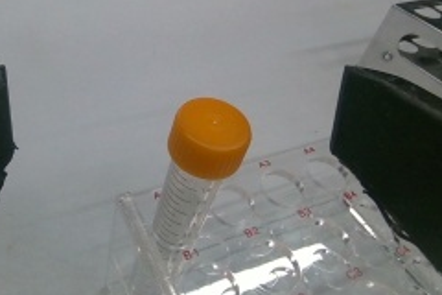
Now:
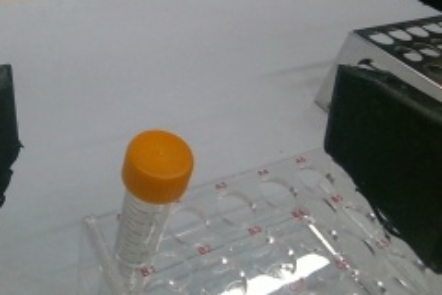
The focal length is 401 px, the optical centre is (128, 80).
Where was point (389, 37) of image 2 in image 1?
[436, 11]
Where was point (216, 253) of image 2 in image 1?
[263, 236]
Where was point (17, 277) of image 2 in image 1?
[42, 257]
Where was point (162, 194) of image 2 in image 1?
[216, 168]
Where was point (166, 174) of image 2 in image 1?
[221, 145]
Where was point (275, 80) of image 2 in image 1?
[306, 58]
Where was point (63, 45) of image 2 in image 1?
[84, 20]
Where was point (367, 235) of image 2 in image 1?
hidden
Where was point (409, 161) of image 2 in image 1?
on the gripper
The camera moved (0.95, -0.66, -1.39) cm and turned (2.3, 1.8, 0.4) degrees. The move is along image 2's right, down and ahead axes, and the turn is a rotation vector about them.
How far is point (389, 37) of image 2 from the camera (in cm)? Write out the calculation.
Match in image 1: (436, 11)
Lens distortion: small
Without the rotation = (436, 11) rotated by (-2.3, -1.8, -0.4) degrees = (414, 27)
Parallax in x = 414 - 389 = 25 px
Pixels from centre = 414 - 128 = 286 px
Depth = (focal length * move right - pixels from centre * move ahead) / parallax = (401 * 0.95 - 286 * (-1.39)) / 25 = (380.95 - (-397.54)) / 25 = 778.49 / 25 = 31.1 cm
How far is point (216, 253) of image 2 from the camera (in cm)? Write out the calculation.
Match in image 1: (263, 236)
Lens distortion: small
Without the rotation = (263, 236) rotated by (-2.3, -1.8, -0.4) degrees = (252, 252)
Parallax in x = 252 - 216 = 36 px
Pixels from centre = 252 - 128 = 124 px
Depth = (focal length * move right - pixels from centre * move ahead) / parallax = (401 * 0.95 - 124 * (-1.39)) / 36 = (380.95 - (-172.36)) / 36 = 553.31 / 36 = 15.4 cm
